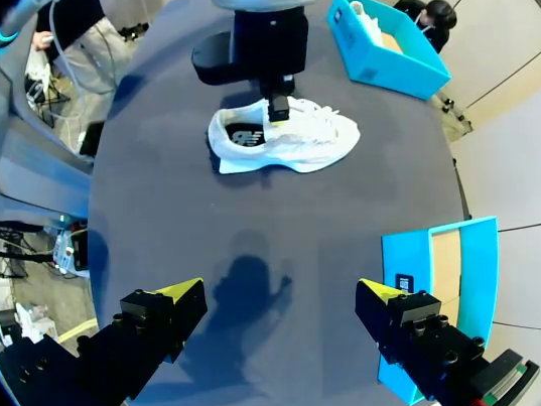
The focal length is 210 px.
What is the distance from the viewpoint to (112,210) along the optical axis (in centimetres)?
35.8

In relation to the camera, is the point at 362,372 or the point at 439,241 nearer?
the point at 362,372

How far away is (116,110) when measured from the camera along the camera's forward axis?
0.40 meters

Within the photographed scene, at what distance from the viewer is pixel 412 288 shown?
28.7 centimetres

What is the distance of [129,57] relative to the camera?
43.9 centimetres

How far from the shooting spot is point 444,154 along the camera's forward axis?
0.46 meters

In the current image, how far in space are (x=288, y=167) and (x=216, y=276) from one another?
246 millimetres

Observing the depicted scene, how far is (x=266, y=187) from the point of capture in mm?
396

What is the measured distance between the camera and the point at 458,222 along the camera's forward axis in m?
0.43

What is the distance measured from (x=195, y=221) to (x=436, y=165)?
61.8cm

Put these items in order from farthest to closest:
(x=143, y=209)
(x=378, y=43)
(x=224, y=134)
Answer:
(x=378, y=43)
(x=143, y=209)
(x=224, y=134)

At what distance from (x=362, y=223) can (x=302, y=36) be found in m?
0.35

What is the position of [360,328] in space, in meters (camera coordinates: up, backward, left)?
(-0.262, -0.356, -0.183)

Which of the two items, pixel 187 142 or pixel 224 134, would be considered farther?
pixel 187 142

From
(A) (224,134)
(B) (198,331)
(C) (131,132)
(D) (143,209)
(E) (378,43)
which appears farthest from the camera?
(E) (378,43)

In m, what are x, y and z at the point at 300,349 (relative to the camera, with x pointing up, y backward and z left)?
(-0.286, -0.341, -0.055)

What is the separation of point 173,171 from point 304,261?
0.30 m

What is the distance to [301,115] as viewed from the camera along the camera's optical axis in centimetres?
33.6

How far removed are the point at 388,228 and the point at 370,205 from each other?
0.07m

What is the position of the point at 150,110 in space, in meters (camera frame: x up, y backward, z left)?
(0.217, -0.408, 0.284)

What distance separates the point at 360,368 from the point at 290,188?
1.420 ft

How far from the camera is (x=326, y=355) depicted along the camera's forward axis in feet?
1.12

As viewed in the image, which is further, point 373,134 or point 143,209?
point 373,134
